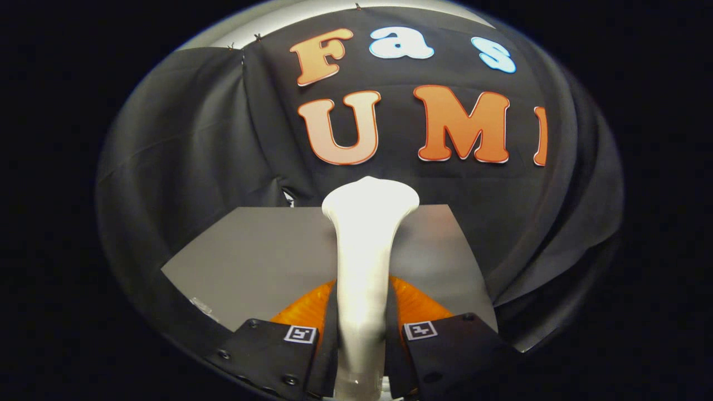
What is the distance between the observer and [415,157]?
599mm

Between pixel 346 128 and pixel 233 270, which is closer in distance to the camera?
pixel 233 270

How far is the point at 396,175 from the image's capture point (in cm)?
66.8

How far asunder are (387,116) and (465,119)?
0.883 feet

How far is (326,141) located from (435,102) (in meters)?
0.476

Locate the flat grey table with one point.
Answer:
(251, 256)

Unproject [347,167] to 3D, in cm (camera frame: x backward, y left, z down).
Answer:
(-75.1, 5.6, -19.7)

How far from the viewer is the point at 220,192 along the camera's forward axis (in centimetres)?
60.8

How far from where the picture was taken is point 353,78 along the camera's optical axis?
525mm

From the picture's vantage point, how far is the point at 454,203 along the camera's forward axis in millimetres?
615

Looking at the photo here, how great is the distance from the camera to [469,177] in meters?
0.542

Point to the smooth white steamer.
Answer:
[364,245]

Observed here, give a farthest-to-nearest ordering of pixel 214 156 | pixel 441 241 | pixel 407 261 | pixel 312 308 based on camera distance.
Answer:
pixel 214 156 → pixel 441 241 → pixel 407 261 → pixel 312 308

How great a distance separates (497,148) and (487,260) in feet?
1.846

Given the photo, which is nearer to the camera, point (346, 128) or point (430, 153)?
point (430, 153)

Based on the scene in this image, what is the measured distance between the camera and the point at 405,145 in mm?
592

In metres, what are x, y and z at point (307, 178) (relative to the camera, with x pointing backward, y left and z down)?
(-0.903, 0.275, -0.174)

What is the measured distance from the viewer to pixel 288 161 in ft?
2.753

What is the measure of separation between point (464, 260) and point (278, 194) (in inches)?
36.48
